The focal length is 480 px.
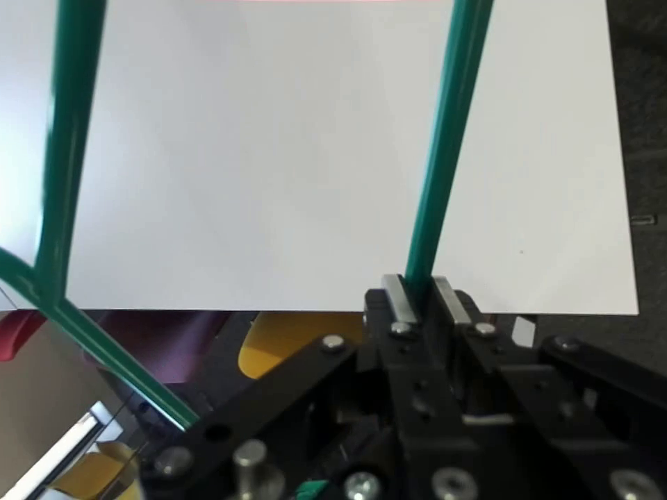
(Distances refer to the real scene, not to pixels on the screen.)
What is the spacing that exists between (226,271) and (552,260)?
510 mm

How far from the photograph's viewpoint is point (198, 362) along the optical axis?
1094 millimetres

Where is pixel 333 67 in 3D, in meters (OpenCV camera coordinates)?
(-0.001, -0.199, 0.519)

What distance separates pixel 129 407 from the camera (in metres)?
3.394

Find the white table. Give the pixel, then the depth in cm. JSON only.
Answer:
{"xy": [266, 174], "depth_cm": 65.0}

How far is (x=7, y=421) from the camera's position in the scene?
112.40 inches

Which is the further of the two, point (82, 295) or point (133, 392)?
point (133, 392)

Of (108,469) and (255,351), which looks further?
(108,469)

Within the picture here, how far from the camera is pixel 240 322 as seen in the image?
224.5 centimetres

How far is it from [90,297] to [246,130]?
72.0cm

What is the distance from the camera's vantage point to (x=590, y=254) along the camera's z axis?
0.514 m

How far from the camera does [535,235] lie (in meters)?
0.529

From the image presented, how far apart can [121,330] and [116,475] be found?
1.746 metres

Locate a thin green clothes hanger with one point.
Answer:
(443,153)

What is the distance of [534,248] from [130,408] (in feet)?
11.521

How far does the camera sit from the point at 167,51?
605 mm

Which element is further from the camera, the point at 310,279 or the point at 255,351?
the point at 255,351

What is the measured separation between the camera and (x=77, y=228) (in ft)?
3.116

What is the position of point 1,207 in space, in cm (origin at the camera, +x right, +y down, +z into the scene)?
(-74.5, -9.5, 105.0)
